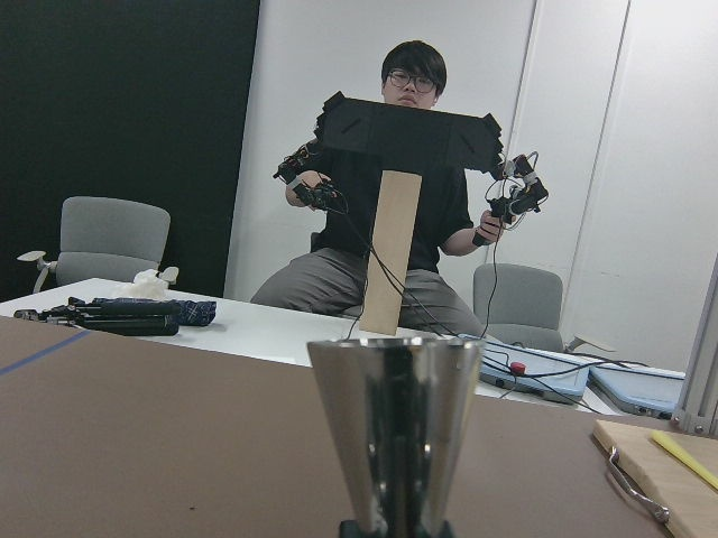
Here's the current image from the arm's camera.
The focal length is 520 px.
I'm trying to figure out if the seated person at (441,219) or the spot at pixel (92,160) is closer to the camera. Which? Answer: the seated person at (441,219)
Estimate the distance between the camera and the spot at pixel (240,503). Answer: 38 centimeters
Camera distance of the spot at pixel (255,173)? Answer: 248 centimeters
What is the distance between the camera and the spot at pixel (79,83)? Answer: 228 centimeters
In this picture, how far from the camera is the spot at pixel (505,303)? Answer: 217 centimeters
